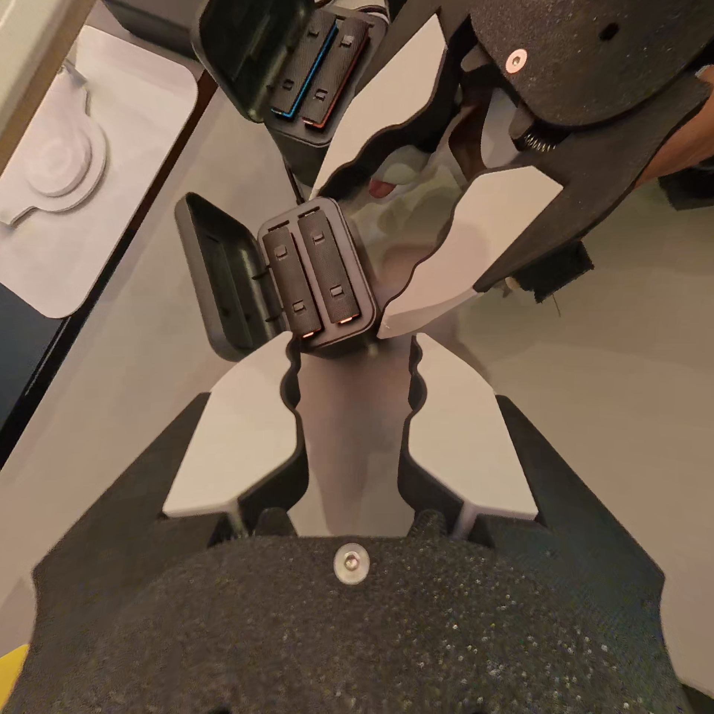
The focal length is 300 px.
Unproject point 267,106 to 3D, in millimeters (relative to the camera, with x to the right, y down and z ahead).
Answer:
(-50, -139, 166)

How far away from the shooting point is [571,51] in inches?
3.37

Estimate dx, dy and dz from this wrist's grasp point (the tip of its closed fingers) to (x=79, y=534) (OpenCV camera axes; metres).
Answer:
(-0.050, 0.042, -0.088)

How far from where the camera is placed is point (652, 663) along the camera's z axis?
4.3 centimetres

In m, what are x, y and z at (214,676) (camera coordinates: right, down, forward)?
(-0.018, 0.041, 0.038)

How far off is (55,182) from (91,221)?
4.1 cm

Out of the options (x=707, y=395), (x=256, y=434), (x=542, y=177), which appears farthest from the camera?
(x=707, y=395)

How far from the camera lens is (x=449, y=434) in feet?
0.255

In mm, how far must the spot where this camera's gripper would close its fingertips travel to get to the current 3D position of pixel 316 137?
109

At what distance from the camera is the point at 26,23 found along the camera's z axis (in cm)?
12.2

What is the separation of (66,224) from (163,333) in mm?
132

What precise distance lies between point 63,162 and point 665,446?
1.491 ft

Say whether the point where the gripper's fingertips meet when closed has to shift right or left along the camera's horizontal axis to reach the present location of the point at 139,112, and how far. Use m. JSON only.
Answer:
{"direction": "left", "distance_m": 0.174}

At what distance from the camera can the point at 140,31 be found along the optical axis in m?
0.241

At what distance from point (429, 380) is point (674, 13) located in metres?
0.109

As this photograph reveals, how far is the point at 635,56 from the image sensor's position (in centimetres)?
7.8

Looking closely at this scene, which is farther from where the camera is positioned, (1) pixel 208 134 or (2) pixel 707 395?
(1) pixel 208 134

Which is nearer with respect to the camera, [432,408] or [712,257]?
[432,408]

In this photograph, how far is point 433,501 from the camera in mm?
68

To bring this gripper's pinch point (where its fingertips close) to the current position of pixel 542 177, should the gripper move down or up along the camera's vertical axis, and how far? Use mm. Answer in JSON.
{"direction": "up", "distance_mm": 49}

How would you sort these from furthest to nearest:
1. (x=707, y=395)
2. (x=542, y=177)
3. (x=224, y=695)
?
(x=707, y=395) → (x=542, y=177) → (x=224, y=695)

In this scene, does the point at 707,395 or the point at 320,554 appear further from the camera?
the point at 707,395

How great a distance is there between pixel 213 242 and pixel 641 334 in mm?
227

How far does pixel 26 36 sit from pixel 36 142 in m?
0.185

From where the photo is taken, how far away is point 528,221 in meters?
0.101

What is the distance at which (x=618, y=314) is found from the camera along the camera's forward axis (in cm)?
16.7

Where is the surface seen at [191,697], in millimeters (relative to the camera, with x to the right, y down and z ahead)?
(-20, 42, 37)
